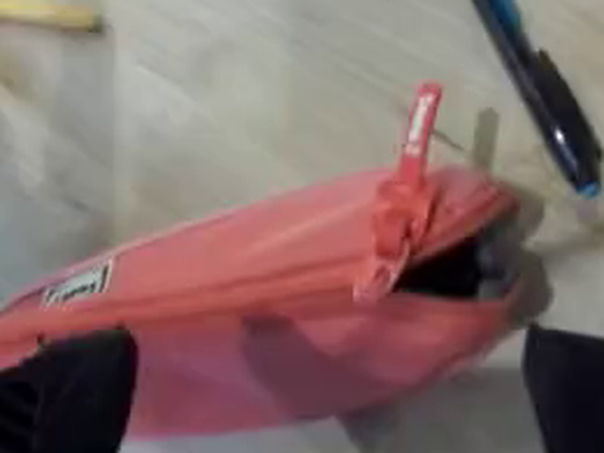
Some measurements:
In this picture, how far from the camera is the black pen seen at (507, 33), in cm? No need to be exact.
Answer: Roughly 33 centimetres from the viewpoint.
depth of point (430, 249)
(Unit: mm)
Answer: It's roughly 256 millimetres from the lens.
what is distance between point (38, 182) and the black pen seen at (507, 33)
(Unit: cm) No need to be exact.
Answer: Estimated: 22 centimetres.
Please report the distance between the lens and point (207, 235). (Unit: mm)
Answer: 301 millimetres or so.
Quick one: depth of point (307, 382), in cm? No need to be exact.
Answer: Roughly 28 centimetres from the viewpoint.
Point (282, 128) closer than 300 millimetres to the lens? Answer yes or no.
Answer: no
